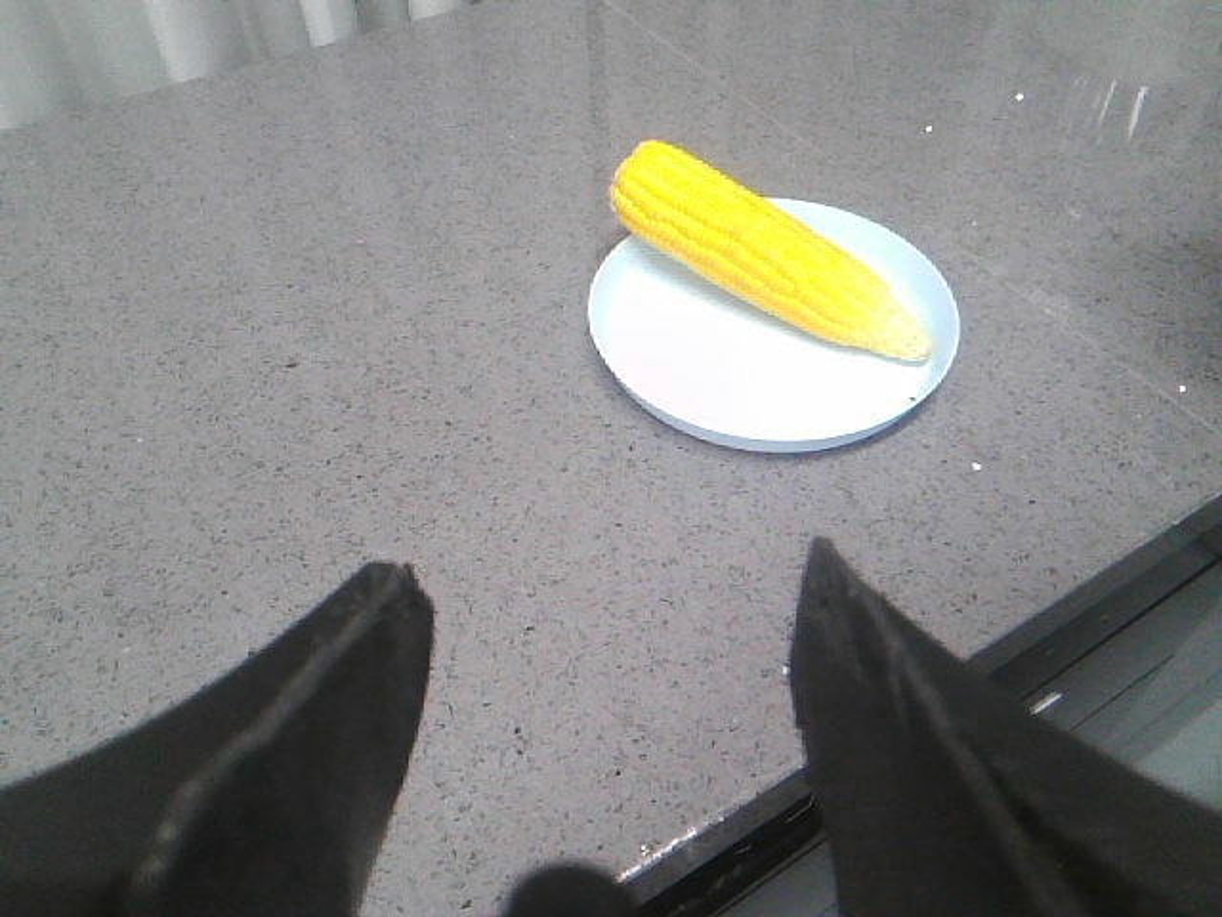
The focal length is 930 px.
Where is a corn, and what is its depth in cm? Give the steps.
Location: (673, 199)
Endpoints: (619, 168), (927, 355)
Size in the image = √((927 - 619)² + (355 - 168)²) = 360 px
Physical size ≈ 18.0 cm
Depth = focal length × physical size / size in the image = 930 × 18.0 / 360 = 46.5 cm
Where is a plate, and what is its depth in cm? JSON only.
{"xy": [739, 381], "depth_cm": 45.2}
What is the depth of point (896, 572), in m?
0.38
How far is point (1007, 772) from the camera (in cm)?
7.3
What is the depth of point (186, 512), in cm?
41.4
